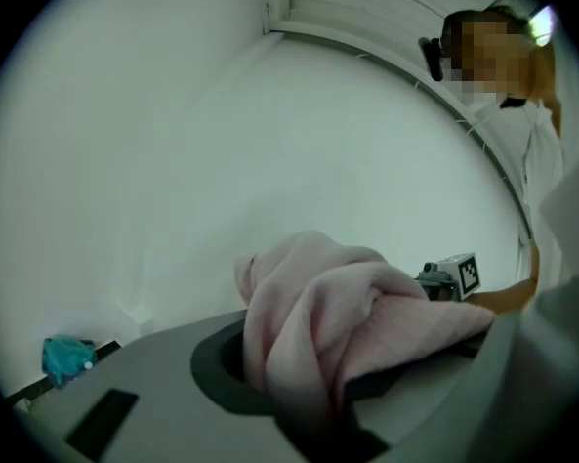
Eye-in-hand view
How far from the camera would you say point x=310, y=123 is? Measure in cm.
65.2 cm
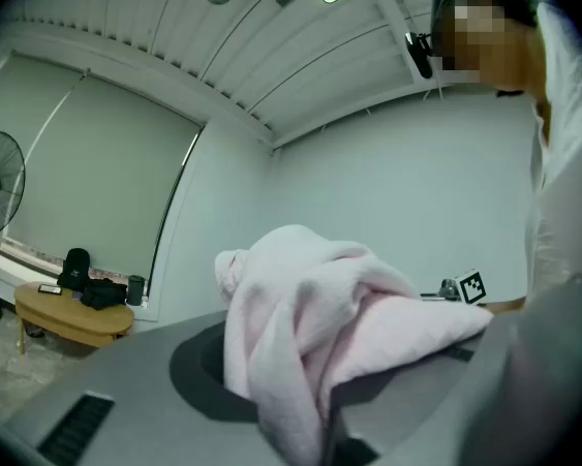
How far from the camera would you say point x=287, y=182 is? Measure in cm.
179.4 cm
